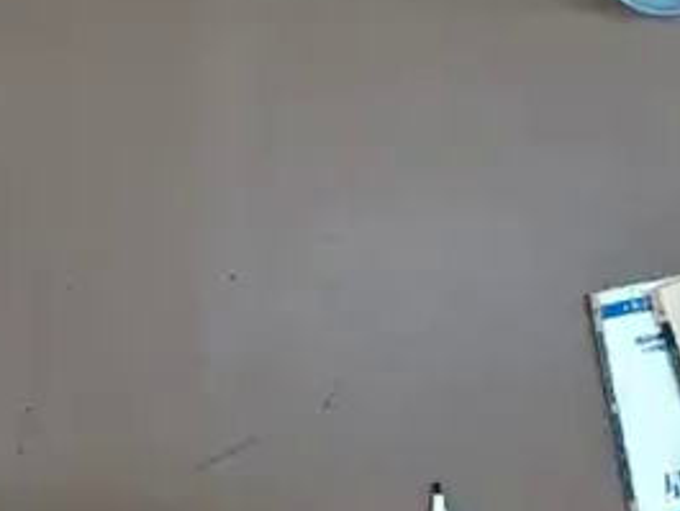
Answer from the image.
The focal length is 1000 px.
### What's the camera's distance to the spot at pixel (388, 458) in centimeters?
About 63.4 cm.

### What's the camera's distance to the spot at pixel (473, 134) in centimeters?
About 66.3 cm.

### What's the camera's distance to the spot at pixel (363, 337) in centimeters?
About 64.1 cm.

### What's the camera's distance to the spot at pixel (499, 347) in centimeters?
About 64.8 cm.

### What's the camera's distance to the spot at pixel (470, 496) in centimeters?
About 63.5 cm.

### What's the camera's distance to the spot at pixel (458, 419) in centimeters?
About 64.1 cm.

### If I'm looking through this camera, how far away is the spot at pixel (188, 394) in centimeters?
About 62.7 cm.

